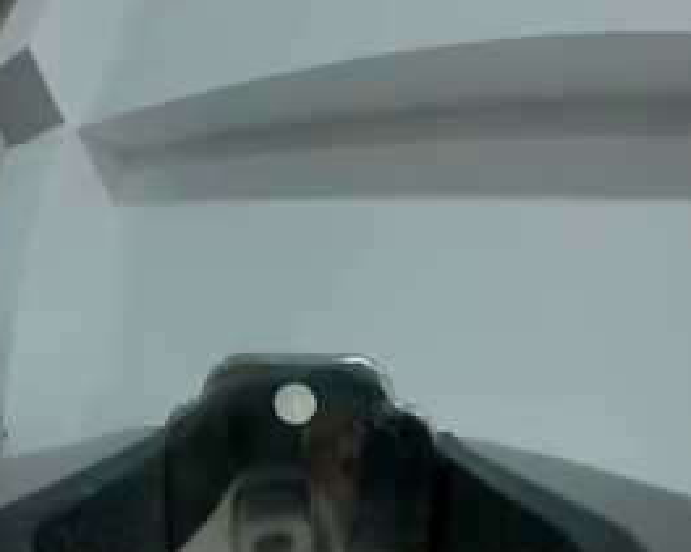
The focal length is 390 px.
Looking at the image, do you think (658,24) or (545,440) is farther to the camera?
(545,440)

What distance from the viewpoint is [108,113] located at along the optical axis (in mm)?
711

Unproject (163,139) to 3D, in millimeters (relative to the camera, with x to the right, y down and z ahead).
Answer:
(-411, -306, 806)

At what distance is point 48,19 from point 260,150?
60.2 centimetres

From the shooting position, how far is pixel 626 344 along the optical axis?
461 millimetres

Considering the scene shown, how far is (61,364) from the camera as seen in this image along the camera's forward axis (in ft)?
2.553

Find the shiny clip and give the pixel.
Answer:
[291, 482]

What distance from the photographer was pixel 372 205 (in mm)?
623

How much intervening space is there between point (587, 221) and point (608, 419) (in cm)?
26.4

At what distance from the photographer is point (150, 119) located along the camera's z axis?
707 mm

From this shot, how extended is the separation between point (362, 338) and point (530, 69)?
45.1 cm

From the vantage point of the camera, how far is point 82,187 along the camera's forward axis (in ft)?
2.611

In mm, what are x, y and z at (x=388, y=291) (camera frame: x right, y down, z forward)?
(65, 24, 596)

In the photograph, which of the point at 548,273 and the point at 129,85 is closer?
the point at 548,273

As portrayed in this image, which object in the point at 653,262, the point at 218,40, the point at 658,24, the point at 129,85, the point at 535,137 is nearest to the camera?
the point at 658,24

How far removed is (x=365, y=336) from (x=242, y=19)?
58.0 centimetres

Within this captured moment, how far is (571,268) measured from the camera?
0.500m

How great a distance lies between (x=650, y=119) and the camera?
0.470m
